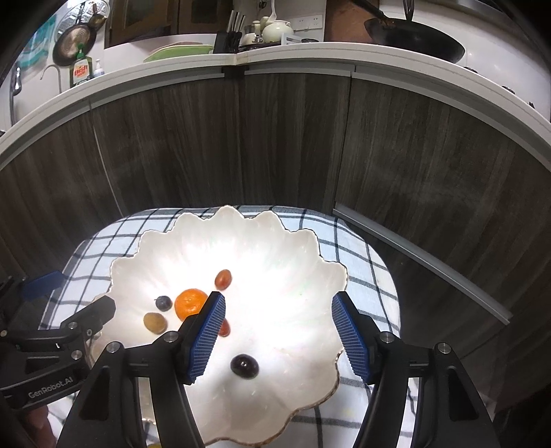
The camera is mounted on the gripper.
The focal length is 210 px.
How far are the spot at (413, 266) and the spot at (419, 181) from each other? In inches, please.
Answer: 8.1
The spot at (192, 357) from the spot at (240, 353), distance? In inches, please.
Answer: 6.3
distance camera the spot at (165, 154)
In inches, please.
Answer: 20.0
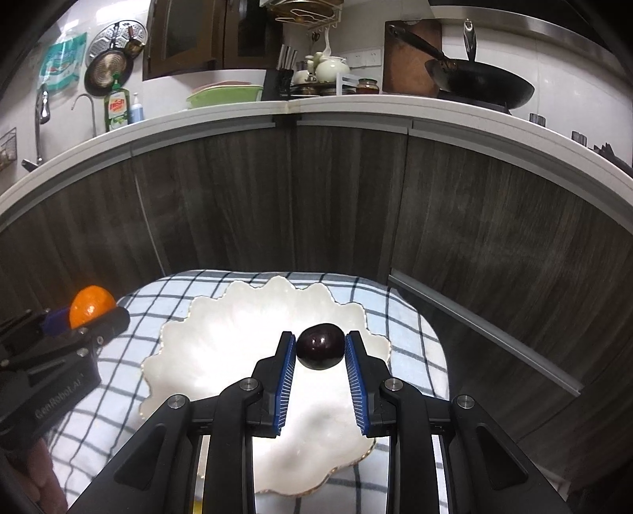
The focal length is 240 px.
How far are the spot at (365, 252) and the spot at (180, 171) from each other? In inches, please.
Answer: 20.1
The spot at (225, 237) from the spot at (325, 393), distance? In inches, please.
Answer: 21.4
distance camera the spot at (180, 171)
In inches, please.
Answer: 19.2
